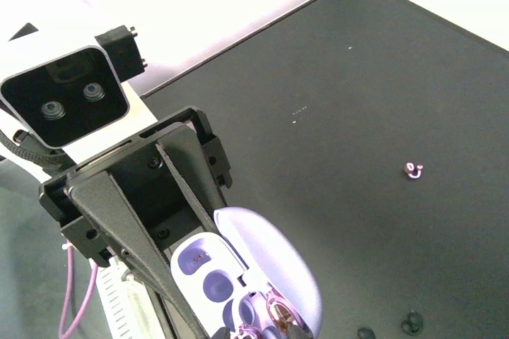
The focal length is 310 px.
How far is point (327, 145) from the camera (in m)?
0.55
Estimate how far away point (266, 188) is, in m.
0.53
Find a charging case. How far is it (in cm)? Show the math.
Pixel: (223, 265)
Edges: (198, 317), (298, 253)
Size in the image = √((298 − 198)² + (317 − 253)²) = 119 px
Real size ≈ 5.0 cm
Depth = focal length × real size ÷ size in the image = 310 × 5.0 ÷ 119 = 13.0 cm
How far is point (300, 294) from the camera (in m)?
0.12
